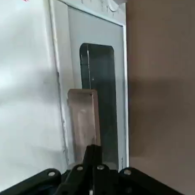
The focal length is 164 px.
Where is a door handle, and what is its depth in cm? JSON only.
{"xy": [82, 116], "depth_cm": 15.0}
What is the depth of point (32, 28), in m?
0.132
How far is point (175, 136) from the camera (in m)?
0.291
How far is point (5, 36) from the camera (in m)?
0.144
